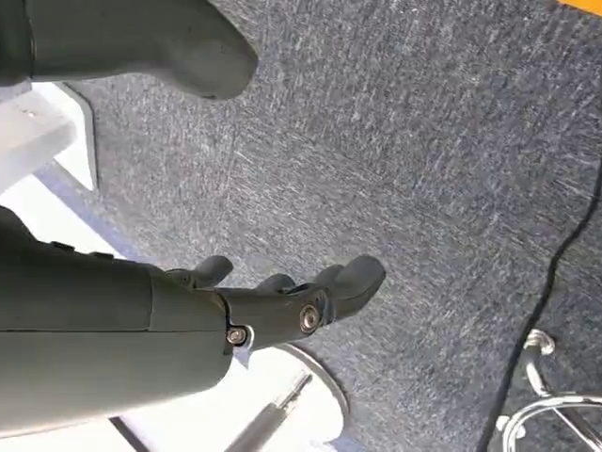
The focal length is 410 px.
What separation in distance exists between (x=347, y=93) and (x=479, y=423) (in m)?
0.638

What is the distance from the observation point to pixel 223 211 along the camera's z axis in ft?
2.974

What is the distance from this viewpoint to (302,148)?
711 millimetres

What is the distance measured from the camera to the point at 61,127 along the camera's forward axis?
1039 millimetres

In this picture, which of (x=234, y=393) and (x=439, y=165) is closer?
(x=439, y=165)

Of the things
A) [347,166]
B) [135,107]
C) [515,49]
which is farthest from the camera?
[135,107]

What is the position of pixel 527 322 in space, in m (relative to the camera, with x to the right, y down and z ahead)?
(0.333, 0.143, 0.623)

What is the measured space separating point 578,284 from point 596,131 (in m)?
0.204

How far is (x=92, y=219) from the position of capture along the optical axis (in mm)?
1326

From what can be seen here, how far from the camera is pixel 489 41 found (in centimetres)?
48.9

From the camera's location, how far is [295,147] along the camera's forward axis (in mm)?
716

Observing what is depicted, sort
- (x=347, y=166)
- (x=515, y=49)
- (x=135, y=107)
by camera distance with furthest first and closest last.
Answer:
(x=135, y=107), (x=347, y=166), (x=515, y=49)

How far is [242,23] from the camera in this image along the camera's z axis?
2.170 ft

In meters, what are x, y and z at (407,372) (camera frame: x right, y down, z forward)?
(0.208, 0.288, 0.813)

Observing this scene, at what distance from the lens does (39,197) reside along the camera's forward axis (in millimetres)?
1427

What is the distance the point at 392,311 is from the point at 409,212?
21.1cm

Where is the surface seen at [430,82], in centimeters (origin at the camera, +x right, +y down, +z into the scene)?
(16.8, -18.8, 54.5)

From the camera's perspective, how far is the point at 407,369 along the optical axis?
0.809 m

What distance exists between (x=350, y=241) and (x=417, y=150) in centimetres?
21.3

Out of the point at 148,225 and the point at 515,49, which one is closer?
the point at 515,49

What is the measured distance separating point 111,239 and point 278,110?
0.874 meters

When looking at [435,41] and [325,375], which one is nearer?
[435,41]

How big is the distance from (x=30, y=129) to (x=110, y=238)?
0.428m
